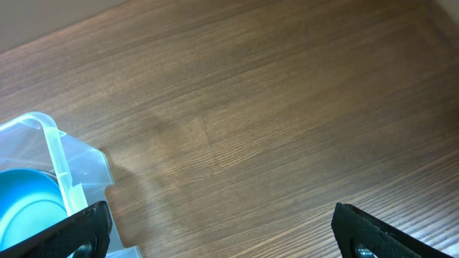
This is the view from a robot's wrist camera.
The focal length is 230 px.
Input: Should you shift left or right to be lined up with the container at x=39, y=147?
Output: Left, as far as I can tell.
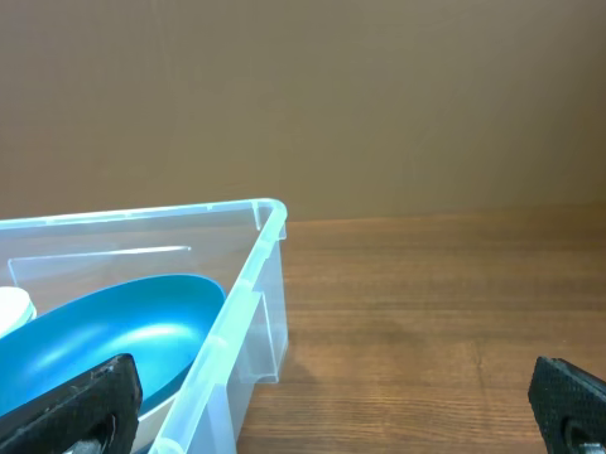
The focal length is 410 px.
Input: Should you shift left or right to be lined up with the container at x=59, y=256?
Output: Left, as far as I can tell.
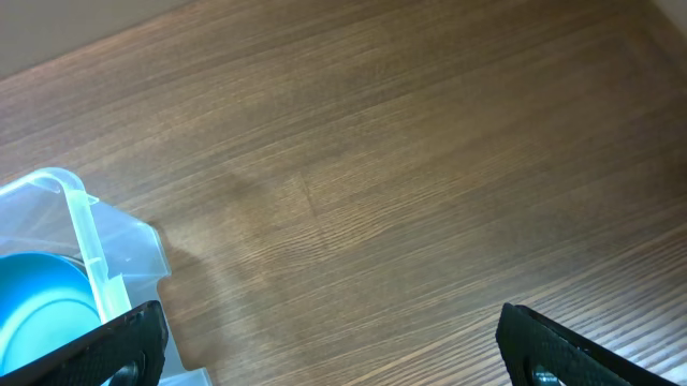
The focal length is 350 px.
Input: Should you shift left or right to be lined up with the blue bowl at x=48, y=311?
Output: Left, as far as I can tell.
